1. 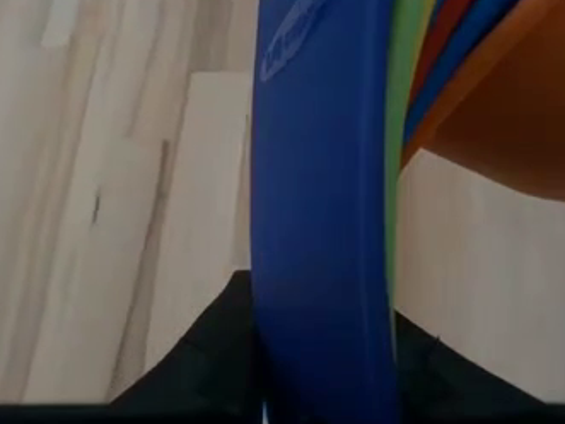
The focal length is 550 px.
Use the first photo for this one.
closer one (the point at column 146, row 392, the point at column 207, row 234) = The point at column 146, row 392
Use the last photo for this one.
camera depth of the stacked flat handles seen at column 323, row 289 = 6.8 cm
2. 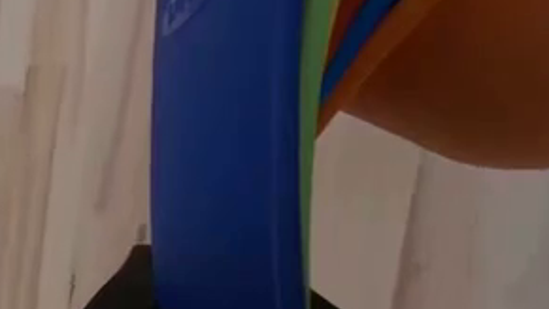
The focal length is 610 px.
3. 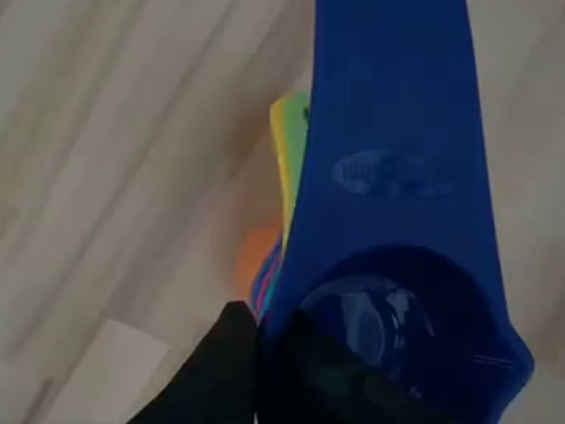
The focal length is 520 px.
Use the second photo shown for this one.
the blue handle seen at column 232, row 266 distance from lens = 6.8 cm
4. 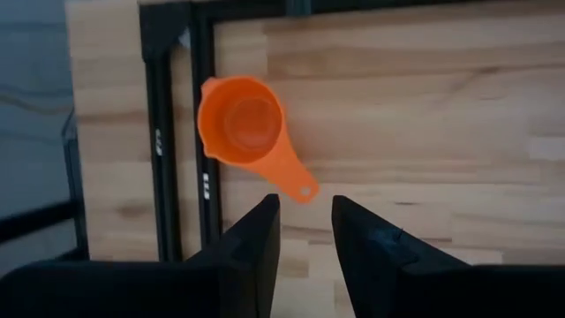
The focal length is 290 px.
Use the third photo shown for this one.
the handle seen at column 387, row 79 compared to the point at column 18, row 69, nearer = The handle seen at column 387, row 79
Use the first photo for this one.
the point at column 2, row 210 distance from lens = 35.6 cm
